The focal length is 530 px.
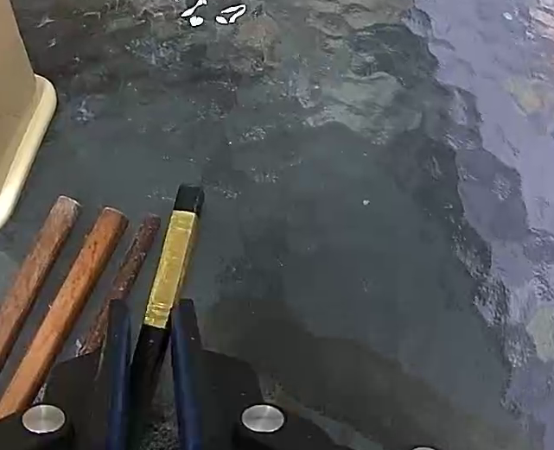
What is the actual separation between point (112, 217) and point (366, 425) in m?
0.09

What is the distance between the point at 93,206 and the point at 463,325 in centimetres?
11.1

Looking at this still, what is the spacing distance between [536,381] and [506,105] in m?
0.09

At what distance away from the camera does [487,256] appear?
0.15 m

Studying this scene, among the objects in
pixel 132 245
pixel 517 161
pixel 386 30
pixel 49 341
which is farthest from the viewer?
pixel 386 30

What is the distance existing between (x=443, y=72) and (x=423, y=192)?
0.171ft

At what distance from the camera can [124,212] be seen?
5.80 inches

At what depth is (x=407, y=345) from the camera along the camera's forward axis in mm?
136

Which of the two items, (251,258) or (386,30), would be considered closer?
(251,258)

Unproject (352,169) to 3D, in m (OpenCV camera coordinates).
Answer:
(0.023, -0.016, 0.159)

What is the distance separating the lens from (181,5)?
0.619 feet

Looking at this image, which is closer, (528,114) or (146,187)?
(146,187)

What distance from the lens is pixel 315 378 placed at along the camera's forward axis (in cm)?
13.1

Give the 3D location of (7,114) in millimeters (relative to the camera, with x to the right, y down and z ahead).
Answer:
(-75, -31, 134)

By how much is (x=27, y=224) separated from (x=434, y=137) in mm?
130

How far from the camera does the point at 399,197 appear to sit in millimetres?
156

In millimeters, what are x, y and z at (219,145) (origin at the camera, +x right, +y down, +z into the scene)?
(-17, -24, 160)

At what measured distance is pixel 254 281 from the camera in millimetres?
142

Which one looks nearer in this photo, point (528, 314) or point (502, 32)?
point (528, 314)

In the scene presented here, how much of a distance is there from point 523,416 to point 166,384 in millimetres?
97

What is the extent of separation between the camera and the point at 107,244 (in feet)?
0.44

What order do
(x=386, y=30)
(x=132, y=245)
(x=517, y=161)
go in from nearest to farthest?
1. (x=132, y=245)
2. (x=517, y=161)
3. (x=386, y=30)

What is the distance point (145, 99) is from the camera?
0.17 meters
